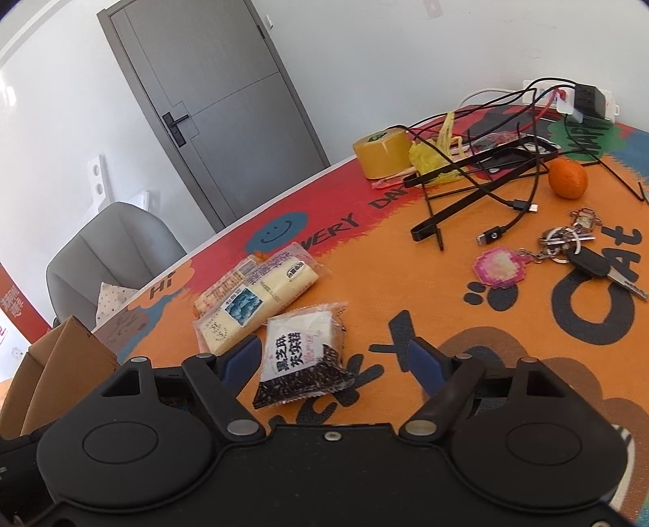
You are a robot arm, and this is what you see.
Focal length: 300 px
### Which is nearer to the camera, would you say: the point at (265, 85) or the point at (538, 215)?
The point at (538, 215)

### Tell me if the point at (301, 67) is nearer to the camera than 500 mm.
No

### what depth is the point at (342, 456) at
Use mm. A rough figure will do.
49 mm

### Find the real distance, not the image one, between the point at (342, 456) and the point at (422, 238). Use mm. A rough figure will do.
228 mm

